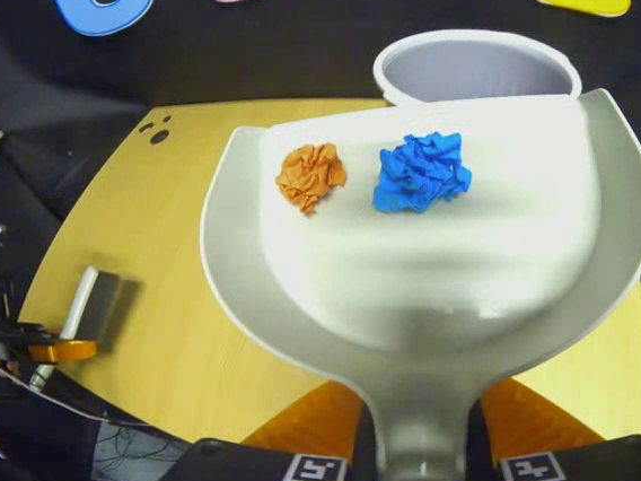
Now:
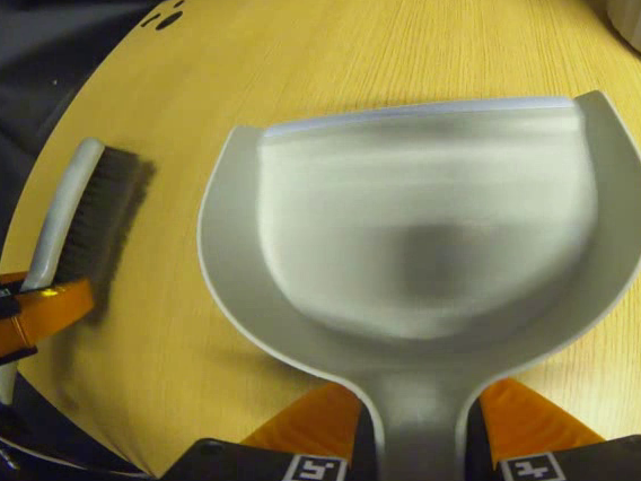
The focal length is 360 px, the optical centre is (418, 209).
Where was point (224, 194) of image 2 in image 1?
moved
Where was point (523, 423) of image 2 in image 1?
on the gripper
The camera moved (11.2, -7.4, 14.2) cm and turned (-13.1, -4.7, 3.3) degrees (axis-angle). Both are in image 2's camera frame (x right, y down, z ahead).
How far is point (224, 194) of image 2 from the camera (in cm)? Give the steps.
In image 1: it moved, so can't triangulate
Estimated depth ≈ 16.5 cm
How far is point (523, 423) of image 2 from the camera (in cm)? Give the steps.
In image 1: it moves with the camera, so can't triangulate
Estimated depth ≈ 8.8 cm
